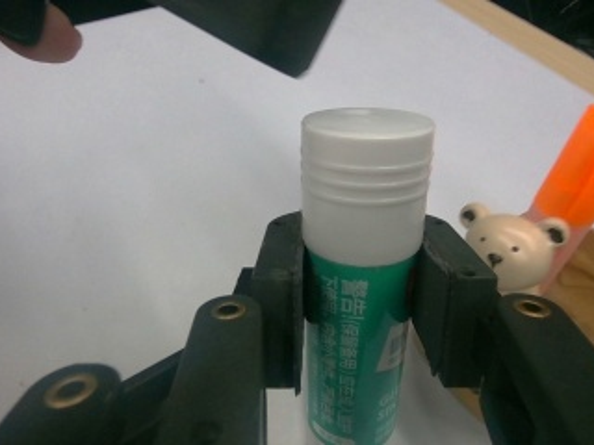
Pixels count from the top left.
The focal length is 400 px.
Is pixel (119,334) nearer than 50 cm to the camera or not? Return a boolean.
True

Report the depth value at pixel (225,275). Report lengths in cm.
The camera is 23 cm from pixel (225,275).

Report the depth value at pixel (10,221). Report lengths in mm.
250 mm or so.

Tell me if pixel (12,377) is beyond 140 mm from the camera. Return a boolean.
True

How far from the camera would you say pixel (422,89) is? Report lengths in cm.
Approximately 34 cm.

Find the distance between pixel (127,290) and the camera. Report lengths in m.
Depth: 0.22 m.

